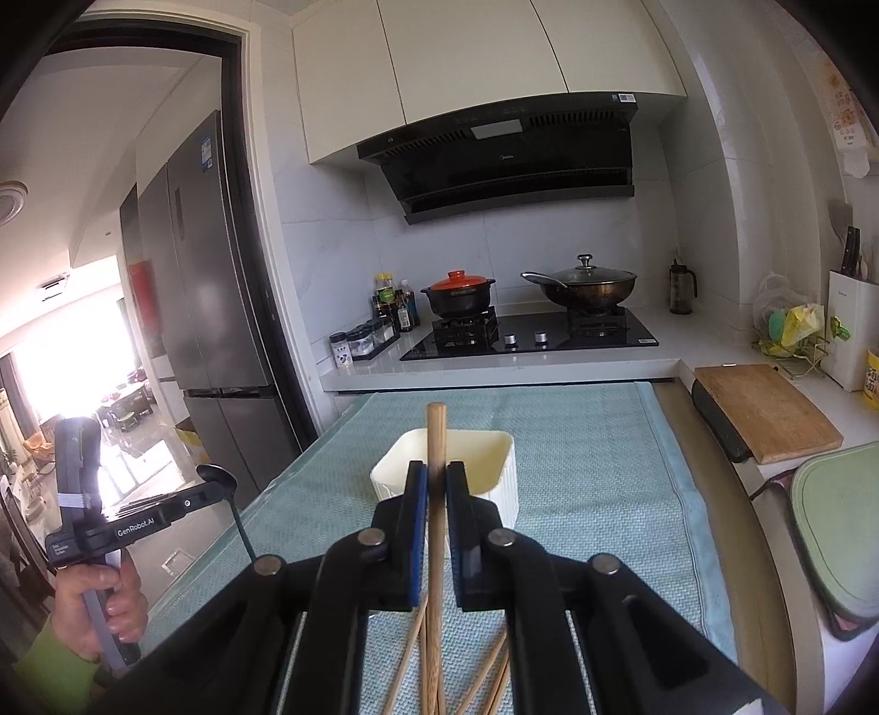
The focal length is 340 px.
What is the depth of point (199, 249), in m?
0.944
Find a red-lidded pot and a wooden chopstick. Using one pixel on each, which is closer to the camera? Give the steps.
Red-lidded pot: at (459, 296), depth ≈ 103.6 cm
Wooden chopstick: at (407, 651), depth ≈ 27.3 cm
Depths: 27.3 < 103.6
Answer: wooden chopstick
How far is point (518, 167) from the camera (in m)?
0.951
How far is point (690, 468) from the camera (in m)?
0.419
